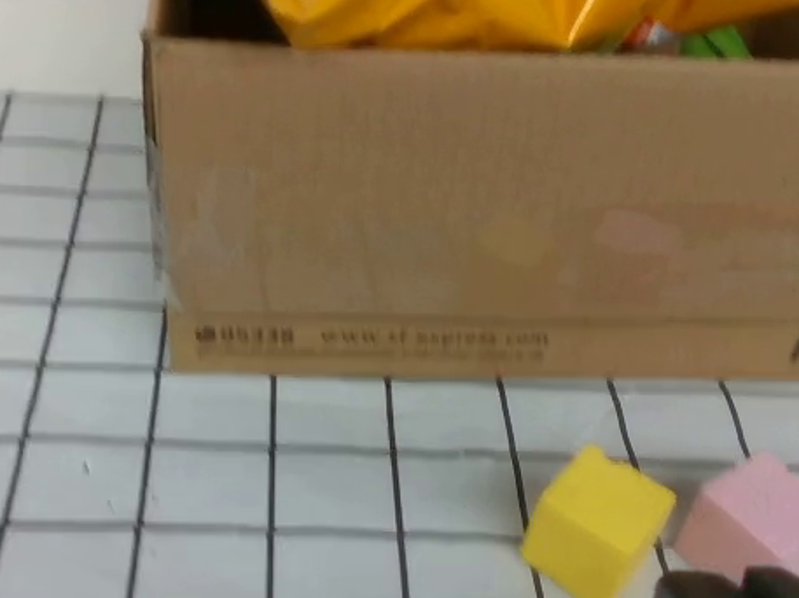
- camera-to-yellow cube distance: 14 inches.
